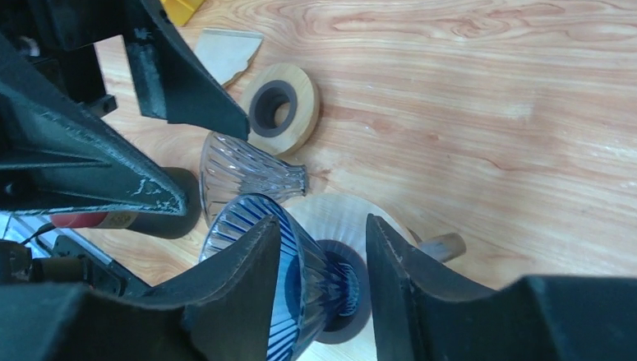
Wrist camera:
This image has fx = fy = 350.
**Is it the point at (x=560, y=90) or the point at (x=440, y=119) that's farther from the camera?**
the point at (x=440, y=119)

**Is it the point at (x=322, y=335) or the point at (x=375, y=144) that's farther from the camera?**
the point at (x=375, y=144)

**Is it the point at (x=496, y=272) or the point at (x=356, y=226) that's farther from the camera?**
the point at (x=496, y=272)

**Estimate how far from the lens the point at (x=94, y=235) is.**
54.0cm

